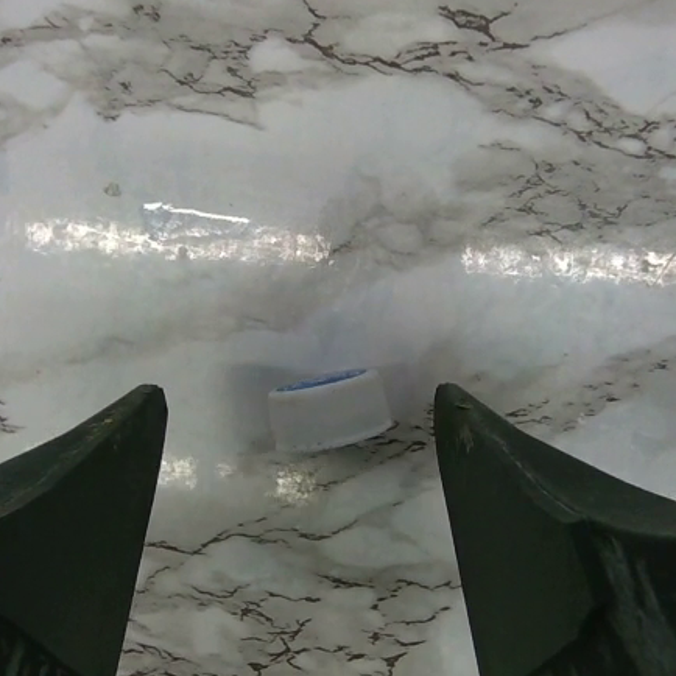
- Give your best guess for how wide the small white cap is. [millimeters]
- roughly 20 mm
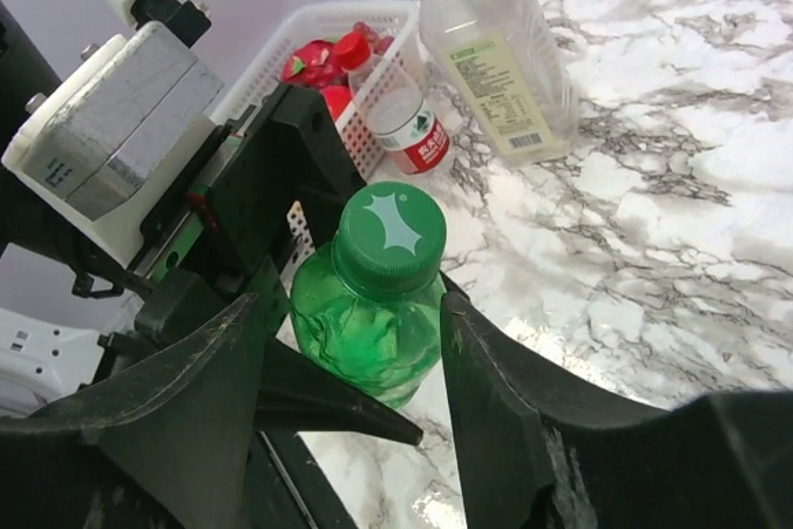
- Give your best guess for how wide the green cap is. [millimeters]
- roughly 28 mm
